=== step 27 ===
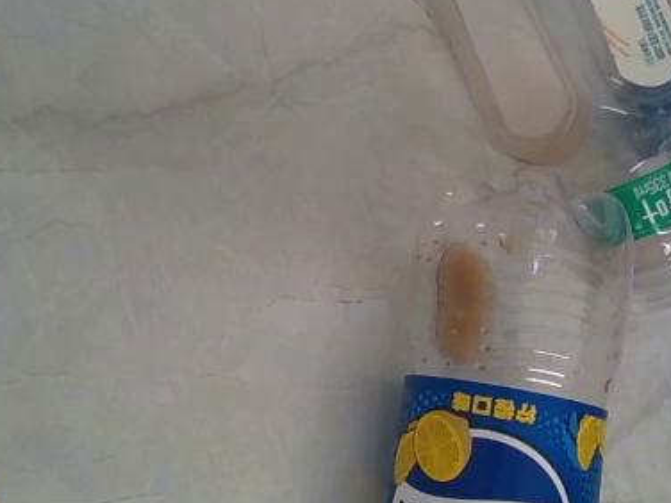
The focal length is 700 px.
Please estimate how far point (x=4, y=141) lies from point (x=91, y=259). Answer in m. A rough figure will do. 0.04
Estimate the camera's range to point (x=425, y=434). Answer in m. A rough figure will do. 0.19
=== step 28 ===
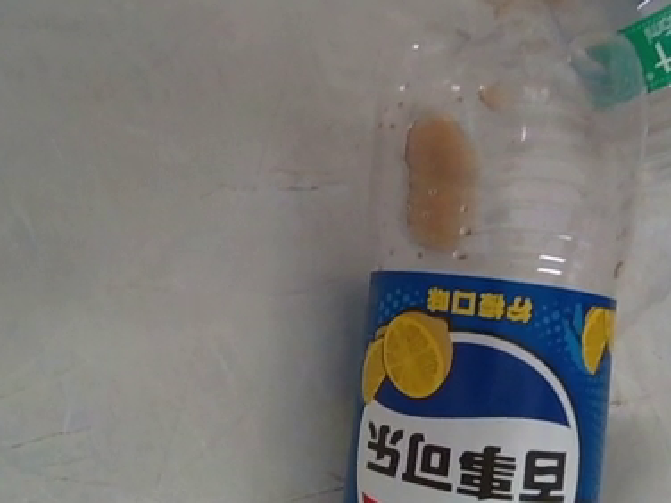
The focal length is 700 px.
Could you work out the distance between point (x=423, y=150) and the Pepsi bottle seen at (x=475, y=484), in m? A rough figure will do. 0.08
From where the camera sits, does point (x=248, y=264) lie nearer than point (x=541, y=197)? nope
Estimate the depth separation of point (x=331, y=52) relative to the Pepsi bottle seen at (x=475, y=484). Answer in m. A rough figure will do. 0.05
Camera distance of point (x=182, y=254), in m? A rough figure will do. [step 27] 0.21
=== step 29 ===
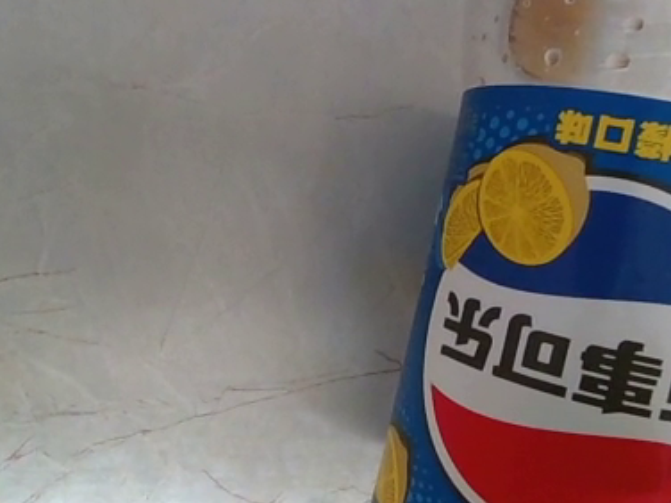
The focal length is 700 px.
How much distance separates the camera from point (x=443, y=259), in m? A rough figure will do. 0.11
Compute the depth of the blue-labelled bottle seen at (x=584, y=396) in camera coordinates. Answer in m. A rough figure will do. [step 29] 0.10
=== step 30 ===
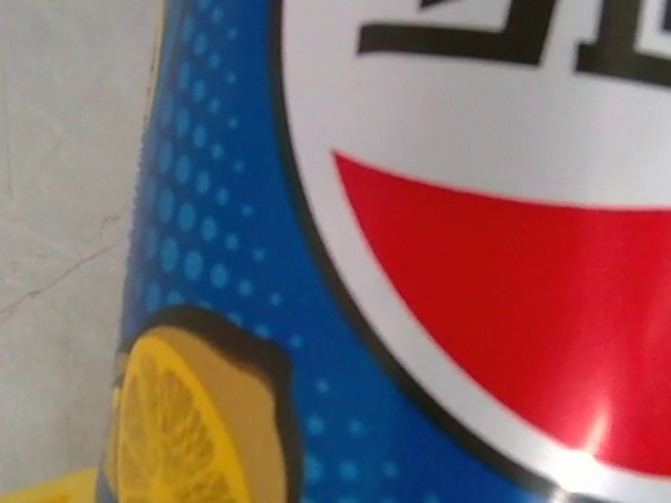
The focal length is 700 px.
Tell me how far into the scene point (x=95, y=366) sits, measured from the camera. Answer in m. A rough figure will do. 0.12
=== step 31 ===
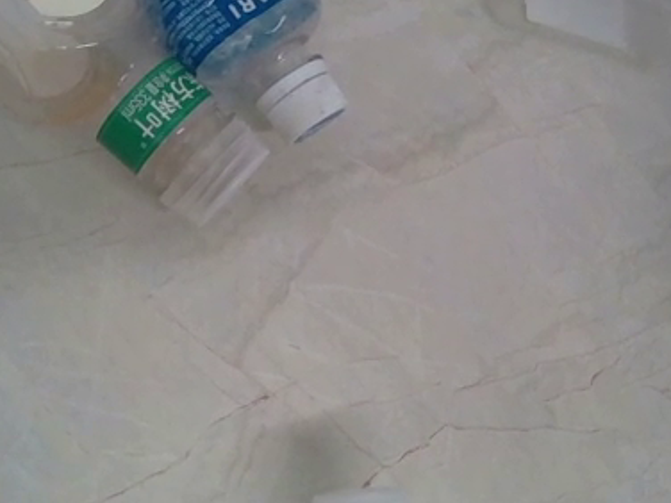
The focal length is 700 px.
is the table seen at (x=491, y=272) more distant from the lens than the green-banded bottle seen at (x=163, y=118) yep
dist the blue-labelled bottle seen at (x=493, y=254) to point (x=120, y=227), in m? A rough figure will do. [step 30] 0.08
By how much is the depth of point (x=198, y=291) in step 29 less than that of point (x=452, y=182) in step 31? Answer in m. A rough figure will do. 0.21
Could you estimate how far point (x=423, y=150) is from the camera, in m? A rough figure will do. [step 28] 0.18
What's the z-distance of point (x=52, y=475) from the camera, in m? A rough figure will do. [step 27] 0.19
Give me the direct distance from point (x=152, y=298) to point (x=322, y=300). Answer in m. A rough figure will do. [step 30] 0.02
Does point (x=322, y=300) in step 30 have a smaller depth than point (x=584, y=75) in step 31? yep
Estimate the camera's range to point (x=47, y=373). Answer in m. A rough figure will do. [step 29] 0.12
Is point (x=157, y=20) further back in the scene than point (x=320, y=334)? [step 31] nope
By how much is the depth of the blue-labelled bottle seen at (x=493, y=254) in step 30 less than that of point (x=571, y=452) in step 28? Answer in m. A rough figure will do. 0.09
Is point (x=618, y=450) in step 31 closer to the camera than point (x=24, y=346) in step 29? nope
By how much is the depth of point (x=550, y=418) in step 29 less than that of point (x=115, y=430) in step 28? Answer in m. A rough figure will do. 0.07
